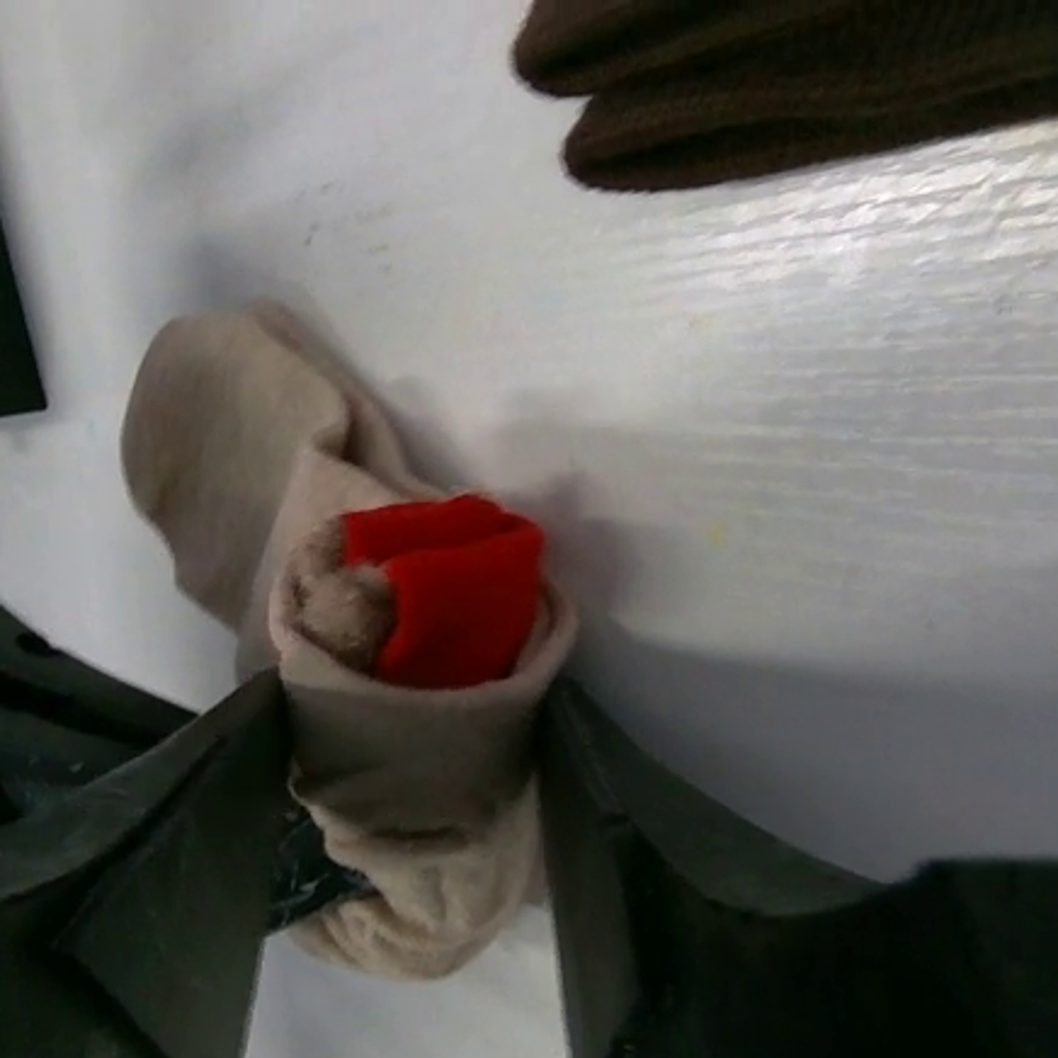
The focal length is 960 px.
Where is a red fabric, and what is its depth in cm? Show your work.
Location: (462, 559)
Opposite edges: (438, 504), (461, 684)
Span in the image = √((461 − 438)² + (684 − 504)²) = 181 px
Real span ≈ 2.6 cm
Distance = focal length × real span ÷ span in the image = 960 × 2.6 ÷ 181 = 13.8 cm
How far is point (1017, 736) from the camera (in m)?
0.096
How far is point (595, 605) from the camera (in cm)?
13.8
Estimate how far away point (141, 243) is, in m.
0.227
